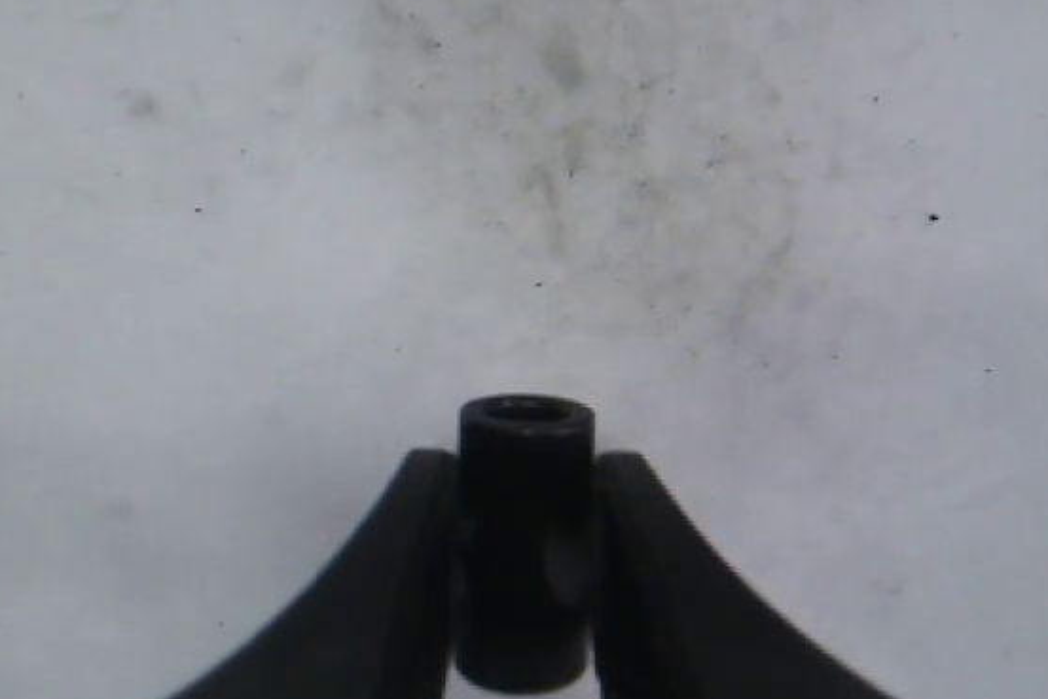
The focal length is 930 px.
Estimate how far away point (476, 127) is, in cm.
30.6
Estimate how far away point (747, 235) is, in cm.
33.3
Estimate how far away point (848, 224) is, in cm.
34.5
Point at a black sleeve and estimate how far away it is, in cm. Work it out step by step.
Pixel: (525, 552)
Edges: (526, 394), (526, 694)
Apparent size = 694 - 394 = 300 px
Real size: about 3.6 cm
Depth = focal length * real size / apparent size = 930 * 3.6 / 300 = 11.2 cm
